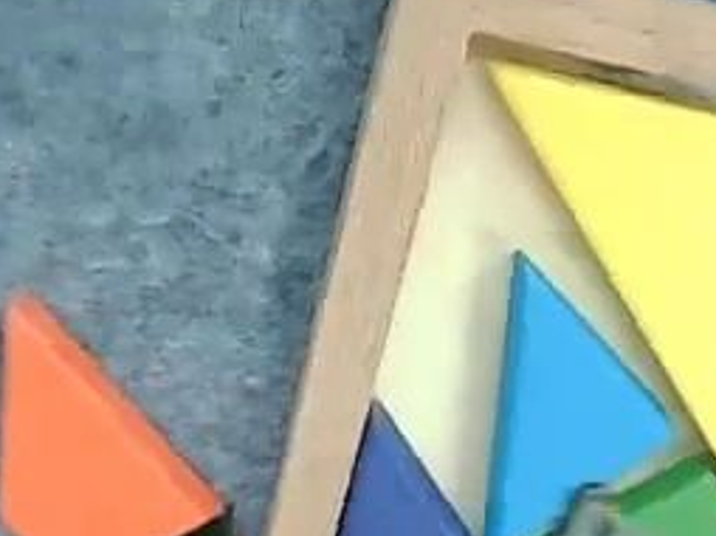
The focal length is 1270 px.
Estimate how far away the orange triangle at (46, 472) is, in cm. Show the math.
Actual size ≈ 2.6 cm
Opposite edges: (0, 515), (127, 399)
Size in the image = sqrt((127 - 0)^2 + (515 - 399)^2) = 172 px
Distance = focal length * actual size / size in the image = 1270 * 2.6 / 172 = 19.2 cm
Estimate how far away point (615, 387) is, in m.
0.179
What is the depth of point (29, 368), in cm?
18.0
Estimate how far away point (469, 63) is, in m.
0.165
